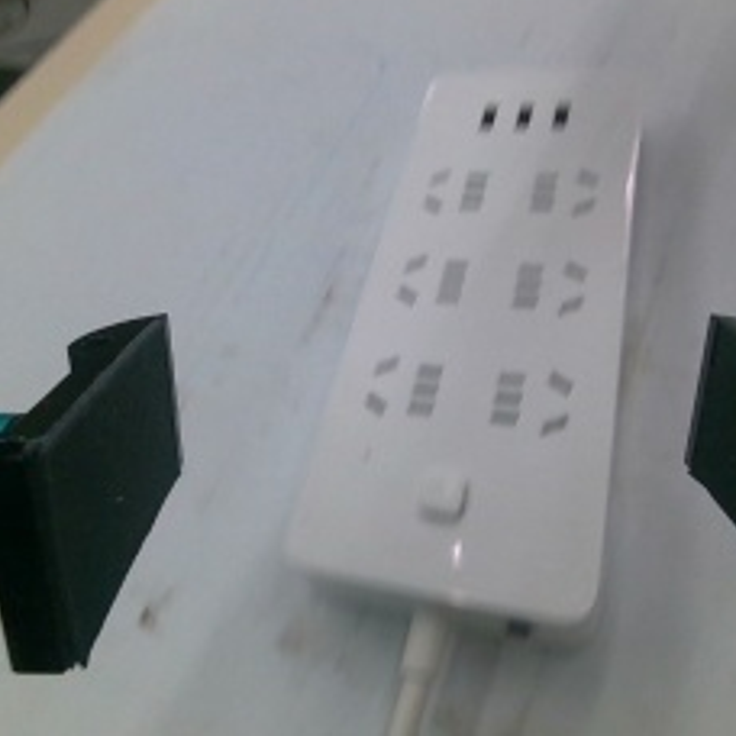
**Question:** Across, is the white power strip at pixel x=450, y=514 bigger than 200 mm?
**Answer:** nope

